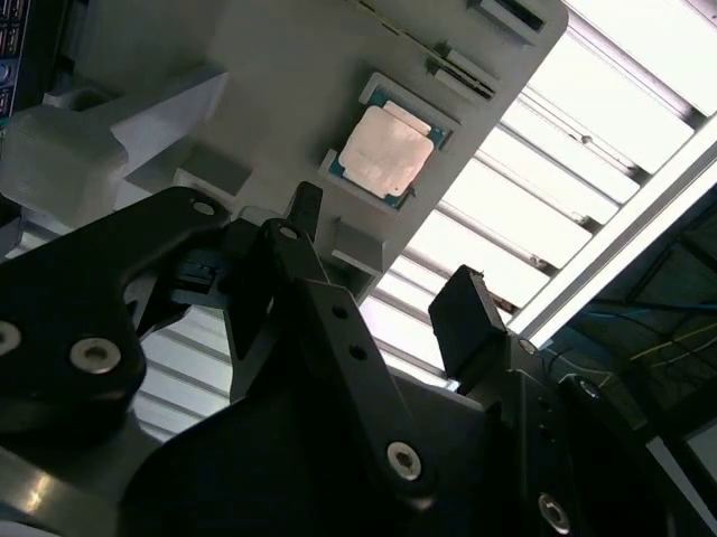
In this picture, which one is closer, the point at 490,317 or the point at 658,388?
the point at 490,317

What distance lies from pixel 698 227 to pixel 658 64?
1.158 m

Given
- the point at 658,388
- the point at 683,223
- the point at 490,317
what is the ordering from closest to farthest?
1. the point at 490,317
2. the point at 683,223
3. the point at 658,388

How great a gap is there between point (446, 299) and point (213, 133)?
0.596 ft

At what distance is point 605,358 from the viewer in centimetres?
138.5

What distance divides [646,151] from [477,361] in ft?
0.718

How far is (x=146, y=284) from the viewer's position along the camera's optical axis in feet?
0.275

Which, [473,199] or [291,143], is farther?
[473,199]

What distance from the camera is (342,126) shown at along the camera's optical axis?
25.4cm

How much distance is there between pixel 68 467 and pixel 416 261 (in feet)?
0.868

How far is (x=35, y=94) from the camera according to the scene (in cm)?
23.8

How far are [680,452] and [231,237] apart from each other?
4.881ft

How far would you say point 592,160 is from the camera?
0.874ft

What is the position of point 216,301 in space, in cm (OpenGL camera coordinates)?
(-3.3, -0.8, -10.5)

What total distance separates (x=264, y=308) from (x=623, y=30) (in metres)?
0.247

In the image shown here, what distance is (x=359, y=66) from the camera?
0.778 ft

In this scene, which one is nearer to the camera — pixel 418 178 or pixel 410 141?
pixel 410 141

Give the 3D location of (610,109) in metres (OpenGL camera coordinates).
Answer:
(0.145, 0.090, -0.251)

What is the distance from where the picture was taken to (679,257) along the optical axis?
118.6 centimetres

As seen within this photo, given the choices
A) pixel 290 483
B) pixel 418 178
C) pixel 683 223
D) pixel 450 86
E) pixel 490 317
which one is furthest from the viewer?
pixel 683 223

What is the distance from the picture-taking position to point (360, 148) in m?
0.245

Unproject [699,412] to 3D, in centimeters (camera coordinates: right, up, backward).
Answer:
(95.9, -40.9, -122.6)

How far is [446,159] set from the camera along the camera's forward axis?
261 mm
